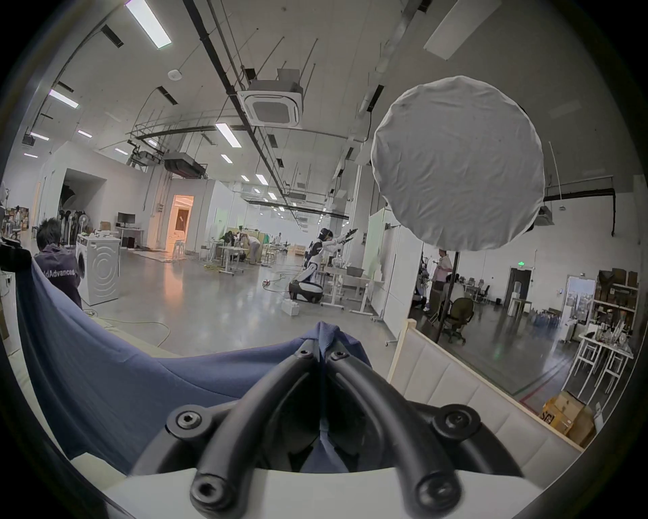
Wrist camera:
Which is the closer of the two, the surface at (453, 337) or the surface at (210, 289)?
the surface at (453, 337)
Please compute the straight-line distance between the surface at (267, 178) and the surface at (213, 258). Report lengths in metres.
about 3.71 meters
What's the camera depth reading for the surface at (244, 127), in metres?
about 3.49 meters
So which is further, the surface at (267, 178) or the surface at (213, 258)?
the surface at (267, 178)
Find the distance between the surface at (196, 166) and the camera. Report lengths in metres.
about 5.33 meters
